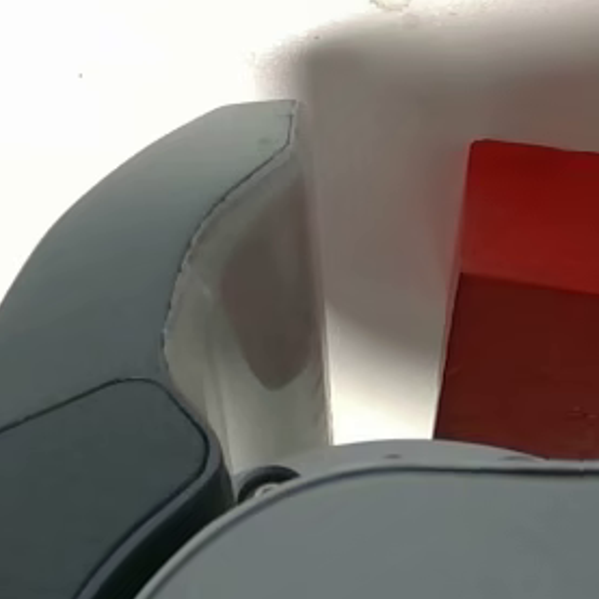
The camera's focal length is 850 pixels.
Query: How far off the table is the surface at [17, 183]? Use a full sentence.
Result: Measured up from the table, the surface at [17, 183] is at 0.0 centimetres.
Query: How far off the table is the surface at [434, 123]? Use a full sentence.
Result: The surface at [434, 123] is 0.0 centimetres above the table.
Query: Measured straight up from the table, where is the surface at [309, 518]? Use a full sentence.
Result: Relative to the table, the height of the surface at [309, 518] is 9.8 centimetres.
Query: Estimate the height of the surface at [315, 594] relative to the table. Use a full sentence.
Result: Relative to the table, the height of the surface at [315, 594] is 10.3 centimetres.
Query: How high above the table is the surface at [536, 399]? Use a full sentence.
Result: Relative to the table, the height of the surface at [536, 399] is 4.3 centimetres.
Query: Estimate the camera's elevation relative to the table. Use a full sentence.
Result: The lens's height over the table is 13.3 centimetres.
